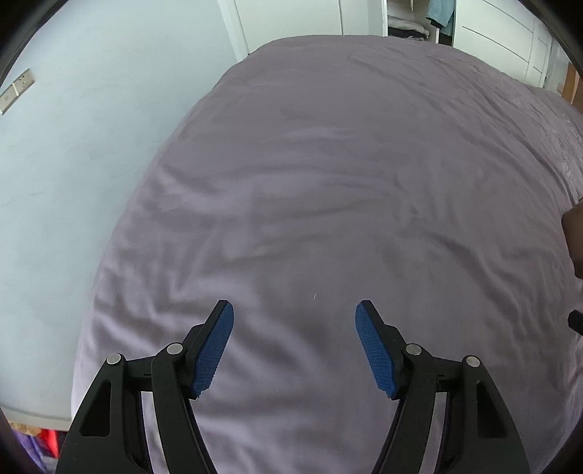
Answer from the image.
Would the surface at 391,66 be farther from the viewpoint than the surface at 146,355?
yes
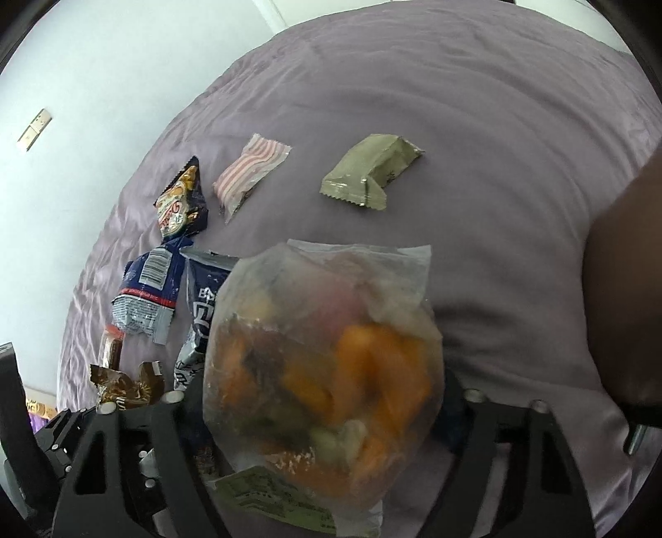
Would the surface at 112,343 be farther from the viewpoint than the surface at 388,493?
yes
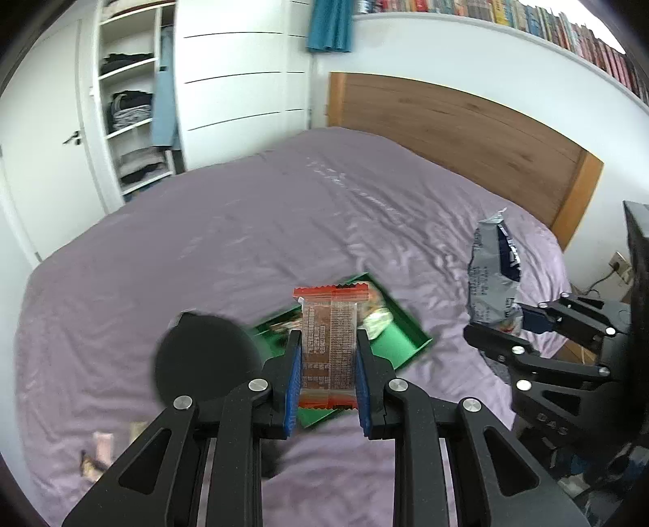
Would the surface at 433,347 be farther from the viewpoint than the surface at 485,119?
no
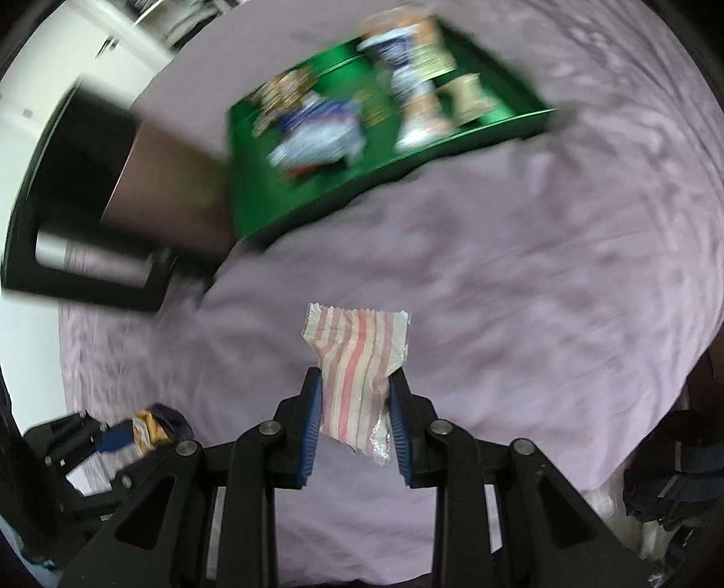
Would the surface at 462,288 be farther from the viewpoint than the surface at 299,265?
no
